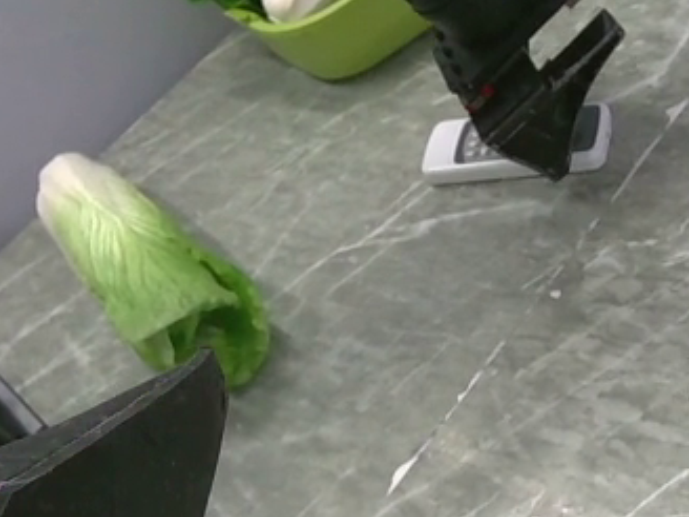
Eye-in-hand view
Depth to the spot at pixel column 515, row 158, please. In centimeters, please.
roughly 50.3 centimeters
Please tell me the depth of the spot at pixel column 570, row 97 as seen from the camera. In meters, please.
roughly 0.474 meters
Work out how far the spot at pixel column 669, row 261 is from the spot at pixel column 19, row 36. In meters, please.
roughly 0.622 meters
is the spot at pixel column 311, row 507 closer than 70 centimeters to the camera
yes
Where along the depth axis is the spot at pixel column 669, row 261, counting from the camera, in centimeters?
roughly 46.4 centimeters
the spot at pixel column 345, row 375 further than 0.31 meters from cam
yes
